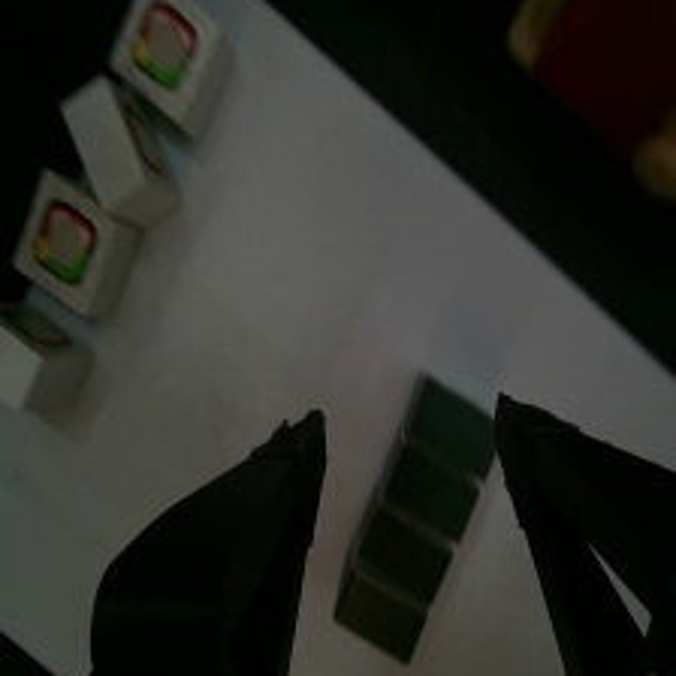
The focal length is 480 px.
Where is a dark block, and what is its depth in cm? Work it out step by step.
Position in the image: (393, 623)
Edge pixels: (342, 590), (416, 637)
Size in the image = sqrt((416 - 342)**2 + (637 - 590)**2) = 88 px
Physical size ~ 3.7 cm
Distance from the camera = focal length * physical size / size in the image = 480 * 3.7 / 88 = 20.2 cm
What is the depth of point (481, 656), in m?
0.25
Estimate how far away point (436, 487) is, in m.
0.21
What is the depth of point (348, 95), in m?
0.24
